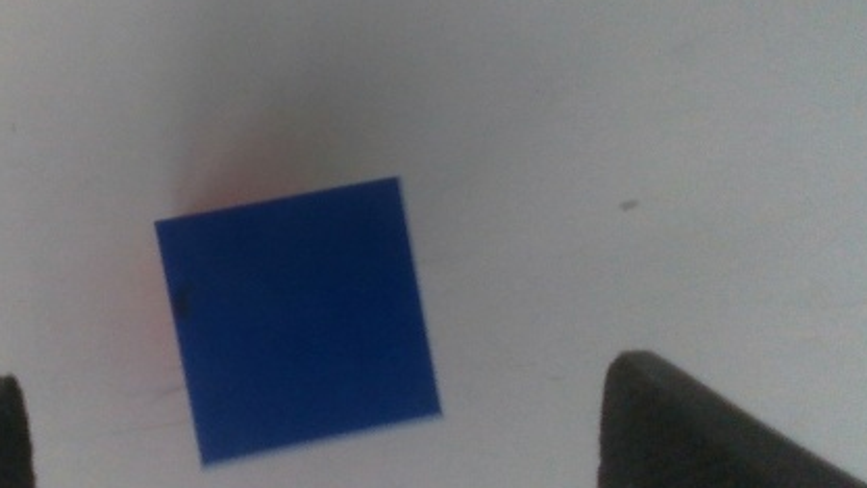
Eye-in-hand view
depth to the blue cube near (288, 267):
21 cm
